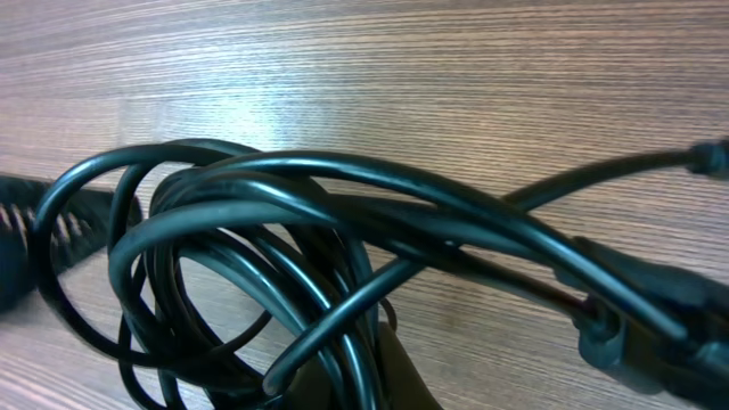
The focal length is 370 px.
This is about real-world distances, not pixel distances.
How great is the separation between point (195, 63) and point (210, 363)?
0.214 m

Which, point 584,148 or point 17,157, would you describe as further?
point 17,157

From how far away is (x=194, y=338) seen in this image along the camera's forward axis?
0.110 metres

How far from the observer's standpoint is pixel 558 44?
17.9 cm

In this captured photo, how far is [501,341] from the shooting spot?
7.20 inches

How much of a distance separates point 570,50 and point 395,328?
0.165 meters

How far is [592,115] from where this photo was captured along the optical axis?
17.3cm

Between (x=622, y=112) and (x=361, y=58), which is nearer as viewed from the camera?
(x=622, y=112)

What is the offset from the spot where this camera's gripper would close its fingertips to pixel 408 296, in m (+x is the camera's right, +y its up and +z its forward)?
(0.026, -0.015, 0.105)

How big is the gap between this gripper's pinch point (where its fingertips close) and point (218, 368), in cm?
5.0

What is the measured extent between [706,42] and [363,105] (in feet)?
0.518

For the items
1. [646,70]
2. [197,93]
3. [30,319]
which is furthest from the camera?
[30,319]

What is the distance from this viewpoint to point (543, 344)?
0.580 ft

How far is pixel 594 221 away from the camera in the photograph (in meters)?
0.171

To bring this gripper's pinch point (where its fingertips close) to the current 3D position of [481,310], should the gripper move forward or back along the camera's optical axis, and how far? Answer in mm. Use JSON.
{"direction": "forward", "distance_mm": 92}

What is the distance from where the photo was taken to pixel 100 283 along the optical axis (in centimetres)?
27.6

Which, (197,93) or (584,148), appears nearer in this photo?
(584,148)

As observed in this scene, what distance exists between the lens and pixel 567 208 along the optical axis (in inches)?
6.90

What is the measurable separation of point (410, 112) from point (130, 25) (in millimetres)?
229

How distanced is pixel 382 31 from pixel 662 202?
16.3cm

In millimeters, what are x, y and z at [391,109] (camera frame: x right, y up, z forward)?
(17, 52, 206)

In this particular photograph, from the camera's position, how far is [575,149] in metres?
0.175

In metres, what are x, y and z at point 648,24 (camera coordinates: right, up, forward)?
(0.131, 0.082, 0.167)

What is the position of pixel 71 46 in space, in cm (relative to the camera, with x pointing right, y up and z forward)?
(-23.4, 12.8, 29.6)

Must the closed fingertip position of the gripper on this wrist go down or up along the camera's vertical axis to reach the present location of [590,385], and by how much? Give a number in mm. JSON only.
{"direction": "down", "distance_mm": 49}

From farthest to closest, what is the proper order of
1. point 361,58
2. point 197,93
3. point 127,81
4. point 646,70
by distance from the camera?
point 127,81 → point 197,93 → point 361,58 → point 646,70

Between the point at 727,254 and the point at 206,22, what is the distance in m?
0.313
